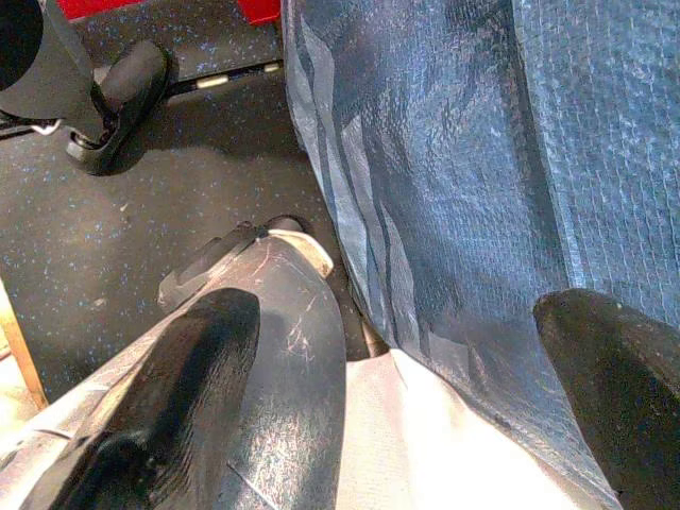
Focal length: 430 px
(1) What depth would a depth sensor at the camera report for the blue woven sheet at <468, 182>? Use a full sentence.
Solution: The camera is separated from the blue woven sheet at <468, 182> by 6.3 inches.
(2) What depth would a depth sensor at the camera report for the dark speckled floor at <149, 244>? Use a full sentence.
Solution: The camera is separated from the dark speckled floor at <149, 244> by 24.4 inches.
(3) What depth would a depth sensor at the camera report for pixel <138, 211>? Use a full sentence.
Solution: The camera is separated from pixel <138, 211> by 24.1 inches.
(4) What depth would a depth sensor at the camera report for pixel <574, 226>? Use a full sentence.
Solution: The camera is separated from pixel <574, 226> by 4.7 inches.
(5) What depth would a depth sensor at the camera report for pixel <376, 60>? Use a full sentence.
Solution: The camera is separated from pixel <376, 60> by 7.9 inches.
